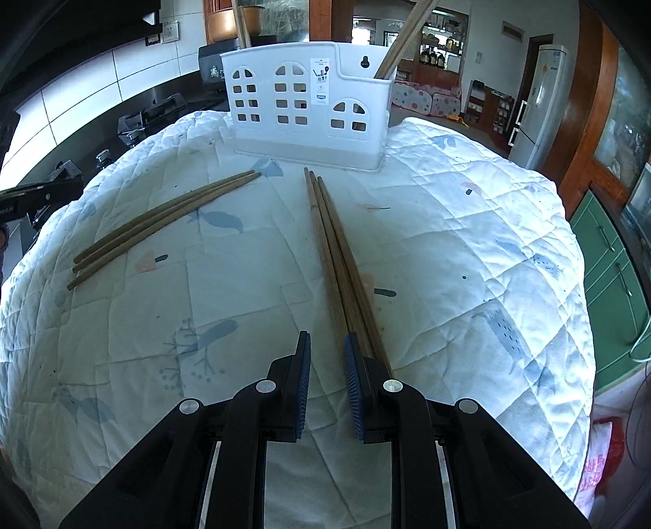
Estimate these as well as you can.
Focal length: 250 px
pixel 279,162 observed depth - 27cm
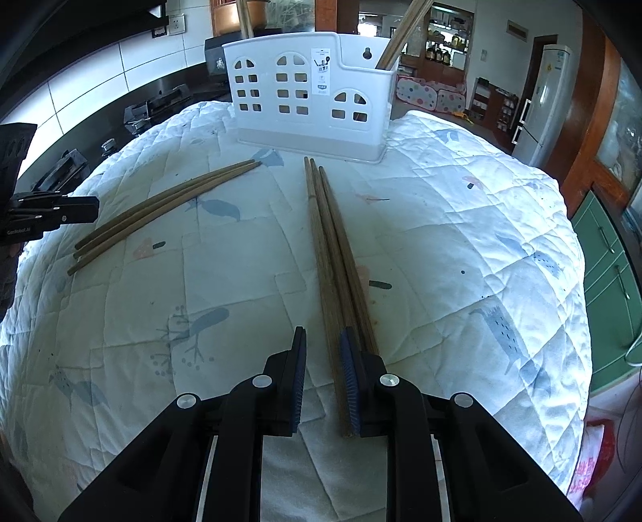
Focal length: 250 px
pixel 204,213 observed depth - 20cm
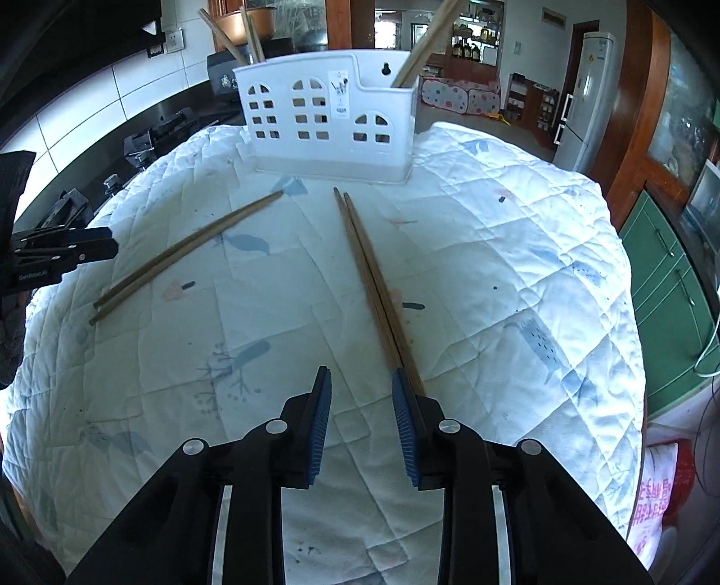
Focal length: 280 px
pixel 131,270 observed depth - 22cm
